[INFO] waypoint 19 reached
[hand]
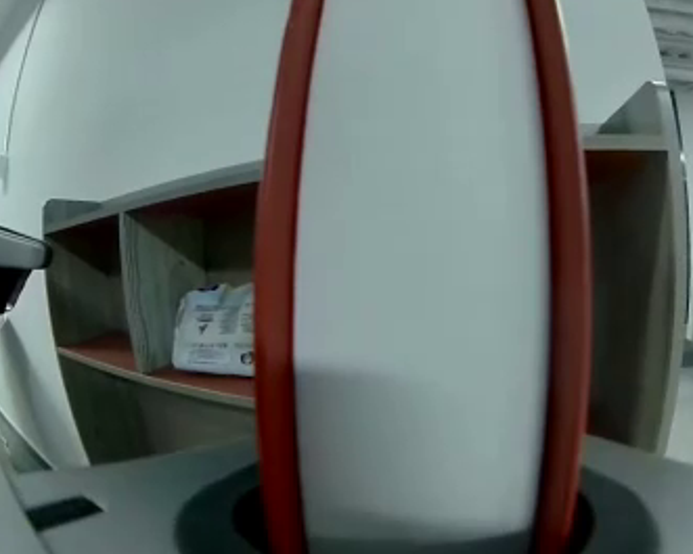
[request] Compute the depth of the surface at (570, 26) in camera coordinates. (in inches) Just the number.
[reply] 9.9
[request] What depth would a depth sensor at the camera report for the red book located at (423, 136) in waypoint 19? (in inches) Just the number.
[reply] 2.2
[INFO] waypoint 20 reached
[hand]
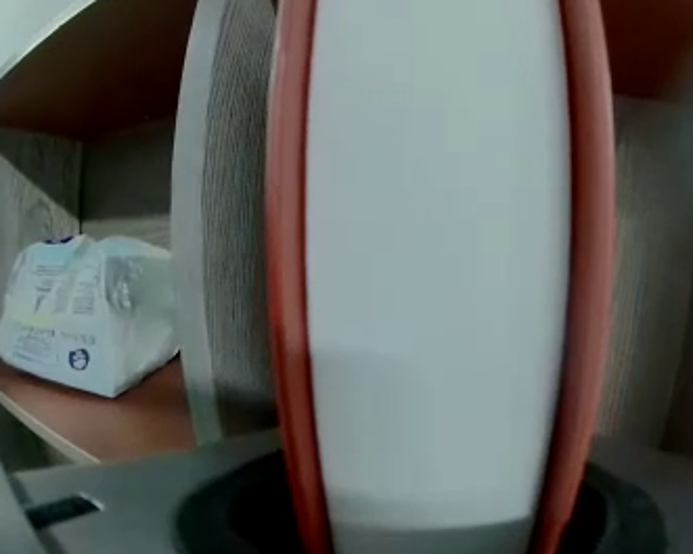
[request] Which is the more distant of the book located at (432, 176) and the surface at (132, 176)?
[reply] surface at (132, 176)
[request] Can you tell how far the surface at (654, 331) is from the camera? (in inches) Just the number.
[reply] 5.9
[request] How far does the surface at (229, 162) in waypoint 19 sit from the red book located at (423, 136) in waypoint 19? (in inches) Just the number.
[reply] 18.0
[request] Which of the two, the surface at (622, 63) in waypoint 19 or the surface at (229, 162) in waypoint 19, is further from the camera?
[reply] surface at (229, 162) in waypoint 19
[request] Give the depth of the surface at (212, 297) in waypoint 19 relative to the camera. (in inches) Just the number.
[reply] 16.1
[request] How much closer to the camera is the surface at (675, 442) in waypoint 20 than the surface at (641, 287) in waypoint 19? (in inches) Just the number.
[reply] 2.6
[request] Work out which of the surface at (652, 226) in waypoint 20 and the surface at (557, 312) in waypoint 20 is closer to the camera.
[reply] surface at (557, 312) in waypoint 20
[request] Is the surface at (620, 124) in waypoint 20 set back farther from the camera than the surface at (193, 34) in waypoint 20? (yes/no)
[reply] Yes.
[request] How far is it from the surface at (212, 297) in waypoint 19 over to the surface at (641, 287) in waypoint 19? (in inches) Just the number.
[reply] 18.8
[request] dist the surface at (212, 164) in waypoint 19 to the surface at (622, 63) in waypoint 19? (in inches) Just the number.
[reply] 22.5
